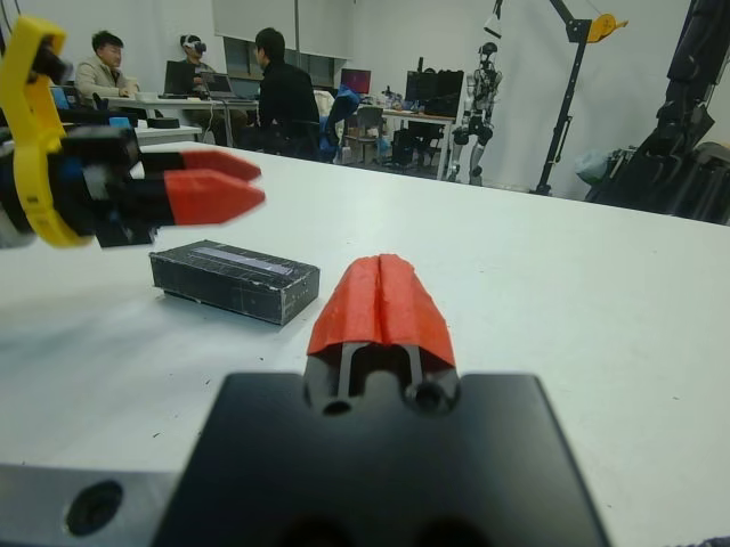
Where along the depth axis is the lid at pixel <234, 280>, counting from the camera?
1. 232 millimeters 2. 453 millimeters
1
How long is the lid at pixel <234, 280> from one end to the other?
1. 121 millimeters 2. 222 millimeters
1
